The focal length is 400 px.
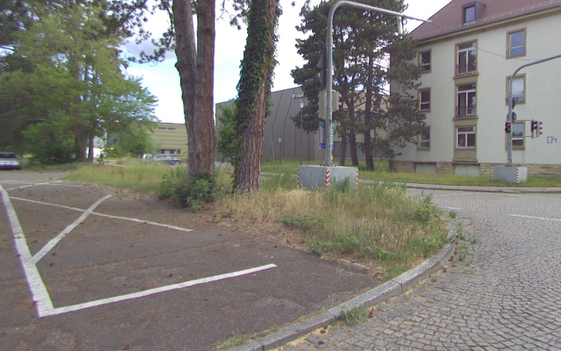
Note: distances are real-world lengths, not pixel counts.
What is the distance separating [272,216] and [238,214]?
82cm

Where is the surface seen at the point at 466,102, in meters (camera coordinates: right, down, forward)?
(16.05, -6.05, 33.37)

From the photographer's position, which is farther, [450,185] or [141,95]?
[141,95]

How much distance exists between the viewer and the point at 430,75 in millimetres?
35844

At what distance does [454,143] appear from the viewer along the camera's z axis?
34.2 m

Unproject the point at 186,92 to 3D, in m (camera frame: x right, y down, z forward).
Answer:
(-2.44, -2.11, 10.77)

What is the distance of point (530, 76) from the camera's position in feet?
94.3

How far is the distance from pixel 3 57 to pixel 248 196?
37697mm

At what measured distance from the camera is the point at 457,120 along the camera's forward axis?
111ft

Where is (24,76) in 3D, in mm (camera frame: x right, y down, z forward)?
(-20125, -7544, 33330)

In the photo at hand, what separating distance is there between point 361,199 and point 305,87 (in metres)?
25.6

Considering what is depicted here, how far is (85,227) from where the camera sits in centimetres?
754

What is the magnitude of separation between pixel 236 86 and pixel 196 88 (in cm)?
106

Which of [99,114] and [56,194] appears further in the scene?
[99,114]

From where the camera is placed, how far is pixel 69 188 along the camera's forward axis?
46.5 feet

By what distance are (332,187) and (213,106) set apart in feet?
12.4

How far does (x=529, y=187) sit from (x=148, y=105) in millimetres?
31889

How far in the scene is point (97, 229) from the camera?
740 centimetres

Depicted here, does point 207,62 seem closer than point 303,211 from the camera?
No

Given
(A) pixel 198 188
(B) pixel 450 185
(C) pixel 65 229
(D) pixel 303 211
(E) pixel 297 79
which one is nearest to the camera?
(C) pixel 65 229

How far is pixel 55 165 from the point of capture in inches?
1415

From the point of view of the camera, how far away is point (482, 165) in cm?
3211

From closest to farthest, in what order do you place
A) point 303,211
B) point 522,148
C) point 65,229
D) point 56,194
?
point 65,229
point 303,211
point 56,194
point 522,148
